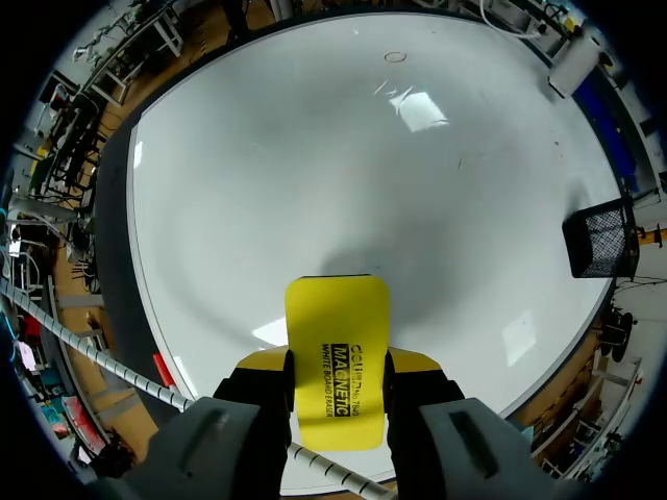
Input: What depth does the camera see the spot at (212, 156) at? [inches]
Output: 6.8
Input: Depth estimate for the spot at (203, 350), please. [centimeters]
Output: 15.7
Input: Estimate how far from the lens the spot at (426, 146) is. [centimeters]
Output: 16.5
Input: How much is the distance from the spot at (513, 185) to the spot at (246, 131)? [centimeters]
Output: 26.7
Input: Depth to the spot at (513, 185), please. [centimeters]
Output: 16.0
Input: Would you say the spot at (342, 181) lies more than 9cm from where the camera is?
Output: Yep
